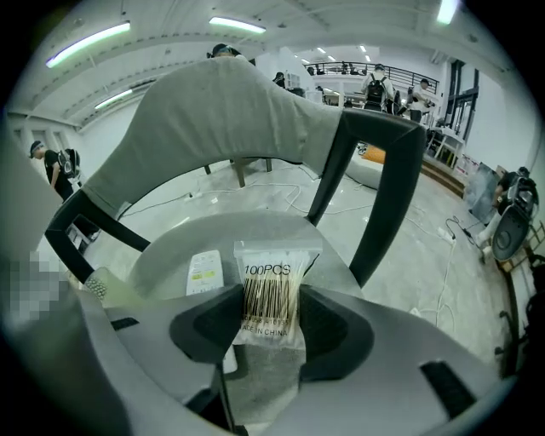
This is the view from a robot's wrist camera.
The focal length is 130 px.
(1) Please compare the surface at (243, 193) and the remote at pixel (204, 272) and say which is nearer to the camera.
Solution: the remote at pixel (204, 272)
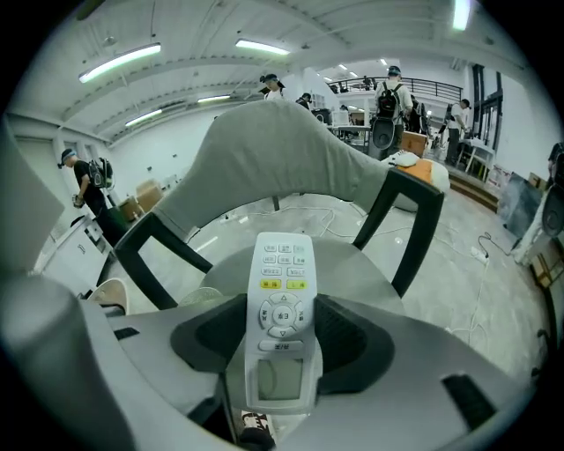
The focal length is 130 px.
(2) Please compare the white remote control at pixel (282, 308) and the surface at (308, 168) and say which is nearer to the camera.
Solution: the white remote control at pixel (282, 308)
